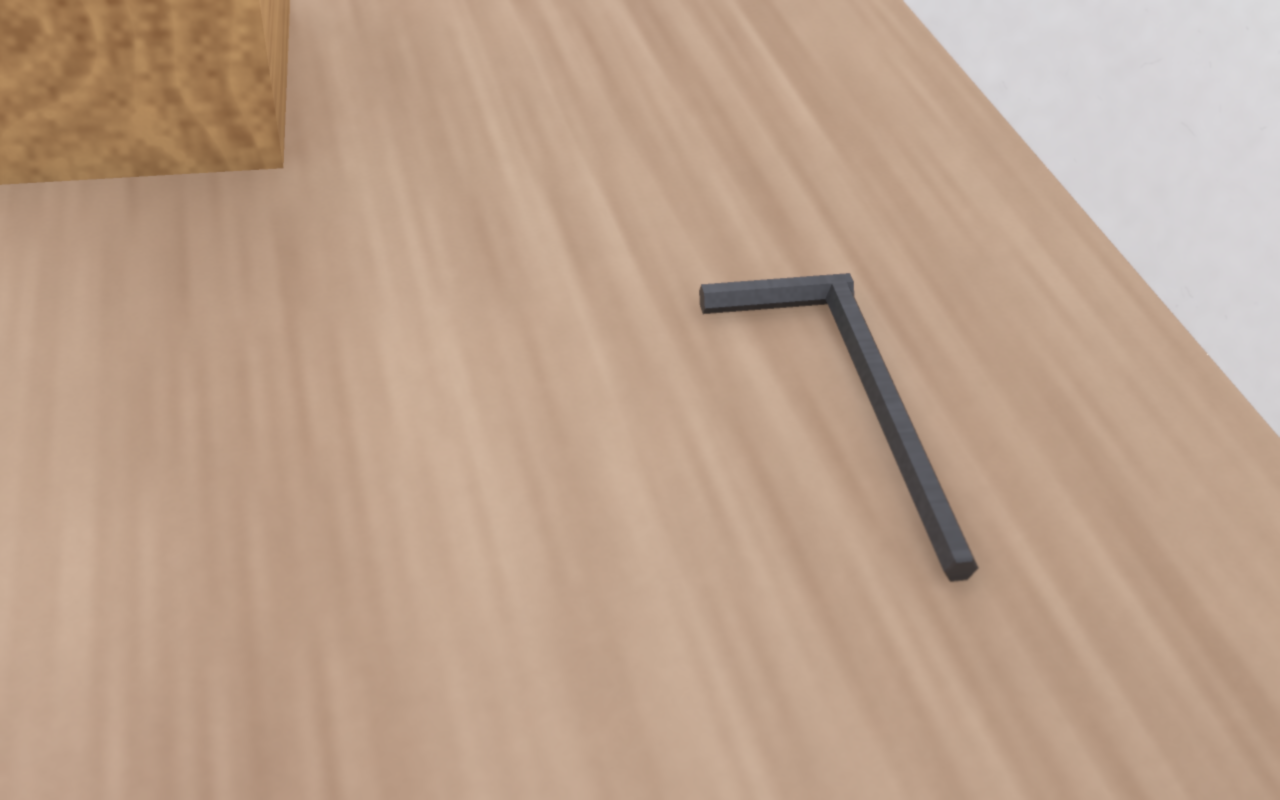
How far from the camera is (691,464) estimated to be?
0.697ft

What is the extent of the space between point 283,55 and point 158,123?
38 millimetres

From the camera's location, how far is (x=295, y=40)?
30.6 cm

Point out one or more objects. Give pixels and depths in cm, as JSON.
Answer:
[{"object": "hex key", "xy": [875, 389], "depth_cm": 22.0}]

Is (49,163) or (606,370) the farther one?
(49,163)

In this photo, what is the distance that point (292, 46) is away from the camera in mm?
304

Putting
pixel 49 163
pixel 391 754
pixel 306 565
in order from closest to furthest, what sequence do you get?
pixel 391 754 < pixel 306 565 < pixel 49 163

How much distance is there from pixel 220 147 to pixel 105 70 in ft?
0.074

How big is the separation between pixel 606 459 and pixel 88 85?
114 mm

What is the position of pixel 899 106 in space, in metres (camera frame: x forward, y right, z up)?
(0.292, 0.050, 0.056)

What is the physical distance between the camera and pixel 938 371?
0.754 feet

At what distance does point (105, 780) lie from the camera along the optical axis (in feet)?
0.557

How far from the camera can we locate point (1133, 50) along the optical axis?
0.494m

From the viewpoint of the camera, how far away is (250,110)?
10.27 inches

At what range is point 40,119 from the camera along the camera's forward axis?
0.839 ft

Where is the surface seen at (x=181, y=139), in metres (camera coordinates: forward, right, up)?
(0.262, -0.079, 0.045)
